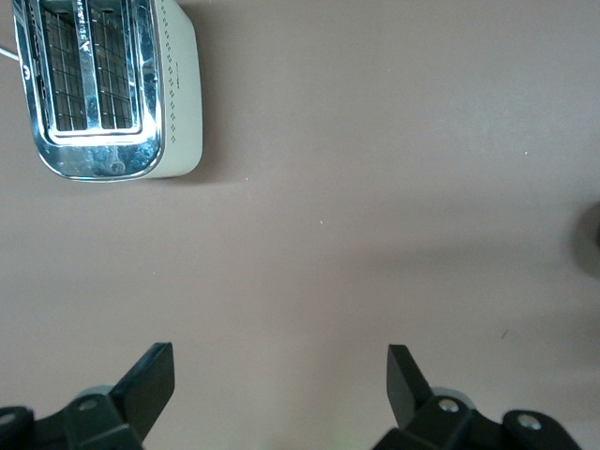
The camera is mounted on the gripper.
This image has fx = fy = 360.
Question: Measured only along the gripper's pointing direction, how far away from the fingertips is the toaster?
(A) 27mm
(B) 272mm
(C) 126mm
(D) 58mm
Answer: B

Question: Find how much the toaster is above or below the end effector axis, per the wrist camera.
(A) down 223mm
(B) up 223mm
Answer: B

Question: Does aligning the hand with the toaster involve moving right?
(A) Yes
(B) No
Answer: B

